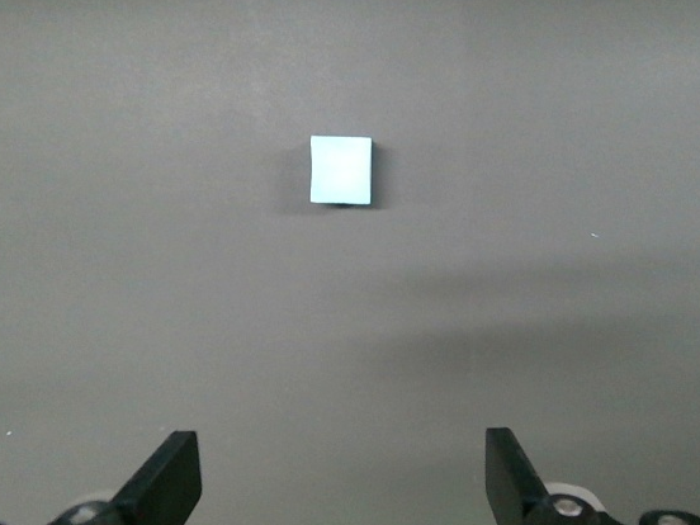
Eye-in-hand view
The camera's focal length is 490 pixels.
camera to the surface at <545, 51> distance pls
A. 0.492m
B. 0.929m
A. 0.492m
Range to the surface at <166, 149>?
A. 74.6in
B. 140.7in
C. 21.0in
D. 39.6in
C. 21.0in
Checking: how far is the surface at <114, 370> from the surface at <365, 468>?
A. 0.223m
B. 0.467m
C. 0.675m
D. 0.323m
D. 0.323m
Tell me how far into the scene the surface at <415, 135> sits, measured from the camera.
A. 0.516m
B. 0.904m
A. 0.516m
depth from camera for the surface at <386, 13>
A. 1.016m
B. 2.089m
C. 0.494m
C. 0.494m
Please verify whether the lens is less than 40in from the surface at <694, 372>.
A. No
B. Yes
B. Yes
